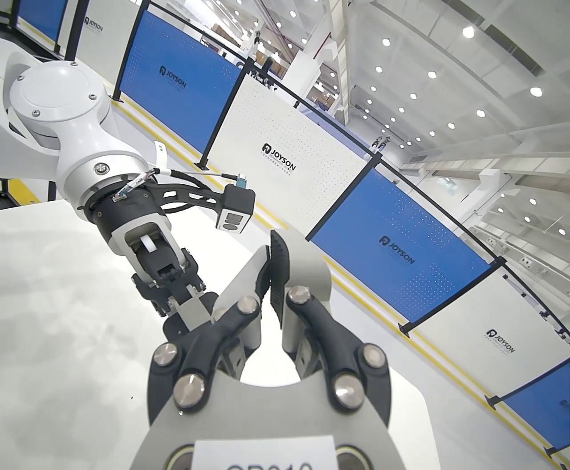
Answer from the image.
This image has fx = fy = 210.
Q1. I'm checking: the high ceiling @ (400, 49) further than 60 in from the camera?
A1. Yes

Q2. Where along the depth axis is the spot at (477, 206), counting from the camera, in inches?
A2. Approximately 145.2 in

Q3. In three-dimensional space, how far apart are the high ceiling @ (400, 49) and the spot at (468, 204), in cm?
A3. Approximately 297.2 cm

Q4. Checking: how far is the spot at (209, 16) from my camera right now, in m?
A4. Approximately 4.064 m

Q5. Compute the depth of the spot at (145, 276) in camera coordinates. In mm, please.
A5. Approximately 186 mm

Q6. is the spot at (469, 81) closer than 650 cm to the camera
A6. Yes

